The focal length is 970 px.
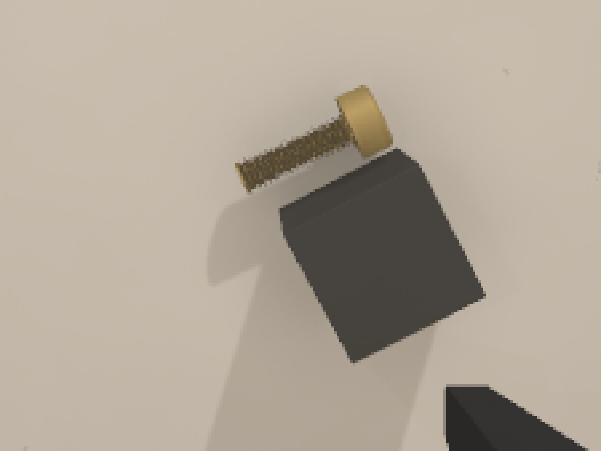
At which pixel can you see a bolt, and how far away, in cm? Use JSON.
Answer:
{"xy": [311, 145], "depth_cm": 32.1}

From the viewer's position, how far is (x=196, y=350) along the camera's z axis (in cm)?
34.9

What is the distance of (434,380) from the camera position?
35.5 centimetres

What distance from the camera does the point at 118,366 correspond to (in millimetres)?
349

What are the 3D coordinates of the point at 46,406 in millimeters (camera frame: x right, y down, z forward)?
(-92, 66, 350)

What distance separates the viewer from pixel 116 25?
1.070 ft

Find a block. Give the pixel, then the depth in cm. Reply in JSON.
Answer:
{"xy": [380, 254], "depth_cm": 29.8}

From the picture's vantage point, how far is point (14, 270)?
1.116ft

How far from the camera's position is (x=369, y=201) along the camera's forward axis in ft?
0.966

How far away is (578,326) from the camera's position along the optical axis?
13.94 inches

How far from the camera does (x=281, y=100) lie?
33.4 centimetres
